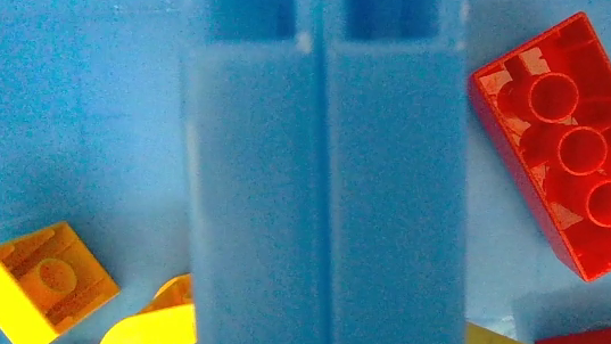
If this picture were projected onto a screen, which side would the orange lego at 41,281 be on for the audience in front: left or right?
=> left
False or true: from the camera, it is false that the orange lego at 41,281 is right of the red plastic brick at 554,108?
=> true
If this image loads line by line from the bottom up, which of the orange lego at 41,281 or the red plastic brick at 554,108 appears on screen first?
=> the orange lego
